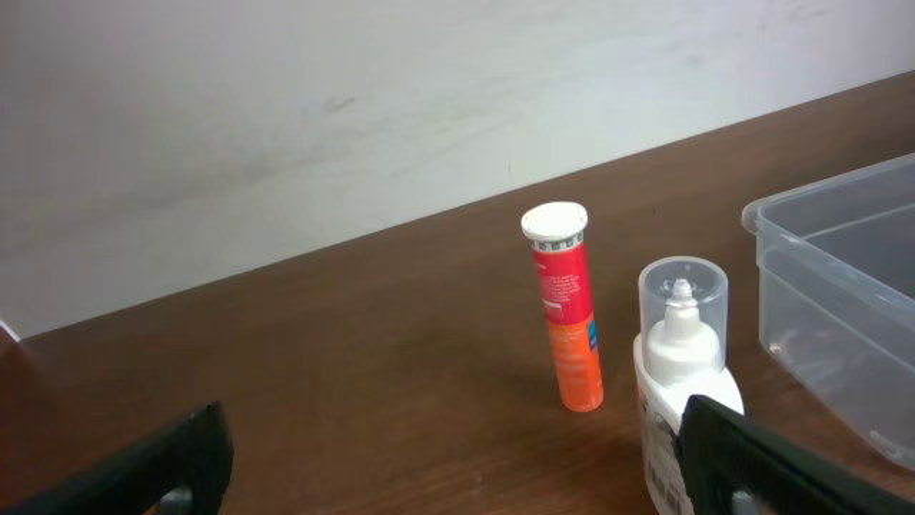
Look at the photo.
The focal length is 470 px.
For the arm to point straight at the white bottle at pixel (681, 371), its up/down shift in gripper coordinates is 0.05 m down.
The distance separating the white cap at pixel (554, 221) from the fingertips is 0.16 m.
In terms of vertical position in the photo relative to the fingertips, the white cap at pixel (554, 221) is further up.
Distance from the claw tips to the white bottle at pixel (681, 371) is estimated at 0.12 m.
